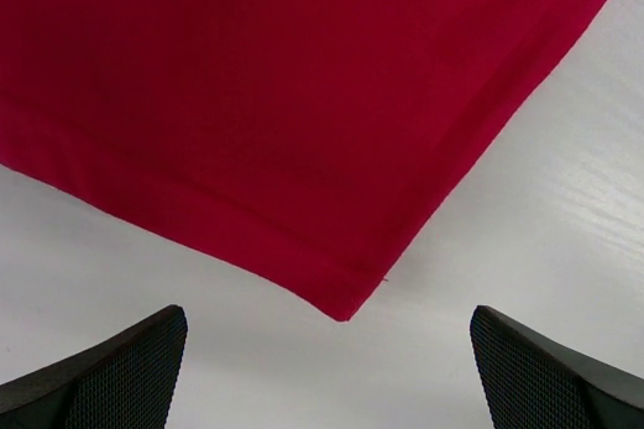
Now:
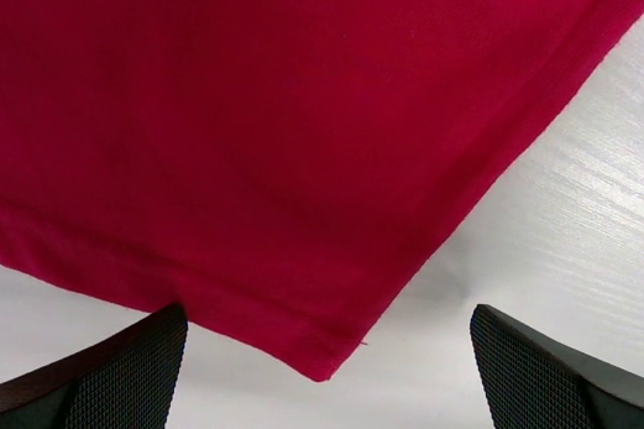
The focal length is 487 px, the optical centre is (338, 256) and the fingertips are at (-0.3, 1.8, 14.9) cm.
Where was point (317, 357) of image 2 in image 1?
[338, 295]
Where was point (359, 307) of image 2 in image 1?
[380, 243]
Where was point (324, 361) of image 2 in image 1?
[345, 299]
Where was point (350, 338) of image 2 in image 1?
[372, 275]
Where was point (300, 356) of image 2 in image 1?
[322, 294]
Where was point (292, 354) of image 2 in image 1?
[313, 291]
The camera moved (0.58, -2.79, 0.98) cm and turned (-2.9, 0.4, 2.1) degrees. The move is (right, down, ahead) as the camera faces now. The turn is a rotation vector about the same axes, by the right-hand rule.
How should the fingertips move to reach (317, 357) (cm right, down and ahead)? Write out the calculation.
Same point in image 1: (338, 295)
Lens distortion: small
Corrected for the turn = (338, 295) rotated by (2.9, -0.4, -2.1) degrees = (336, 270)
Parallax in y = 270 - 357 = -87 px
Pixels from centre = 270 - 256 = 14 px
Depth = (focal length * move down - pixels from centre * move ahead) / parallax = (487 * (-2.79) - 14 * 0.98) / (-87) = (-1358.73 - 13.72) / (-87) = -1372.45 / (-87) = 15.8 cm
Right of the camera = (x - centre x) * depth / focal length = (317 - 338) * 15.8 / 487 = -0.7 cm
Down from the camera = (y - centre y) * depth / focal length = (357 - 256) * 15.8 / 487 = 3.3 cm
From the fingertips = (right, down, depth) - fingertips = (-0.7, 3.3, 15.8) - (-0.3, 1.8, 14.9) = (-0.4, 1.5, 0.9) cm
Would closing now pinch that exact spot? maybe
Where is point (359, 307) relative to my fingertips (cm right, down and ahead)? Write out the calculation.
Same point in image 1: (380, 243)
Lens distortion: small
Corrected for the turn = (380, 243) rotated by (2.9, -0.4, -2.1) degrees = (376, 217)
Parallax in y = 217 - 307 = -90 px
Pixels from centre = 217 - 256 = -39 px
Depth = (focal length * move down - pixels from centre * move ahead) / parallax = (487 * (-2.79) - (-39) * 0.98) / (-90) = (-1358.73 - (-38.22)) / (-90) = -1320.51 / (-90) = 14.7 cm
Right of the camera = (x - centre x) * depth / focal length = (359 - 338) * 14.7 / 487 = 0.6 cm
Down from the camera = (y - centre y) * depth / focal length = (307 - 256) * 14.7 / 487 = 1.5 cm
From the fingertips = (right, down, depth) - fingertips = (0.6, 1.5, 14.7) - (-0.3, 1.8, 14.9) = (0.9, -0.3, -0.2) cm
Would closing now pinch that exact spot? yes
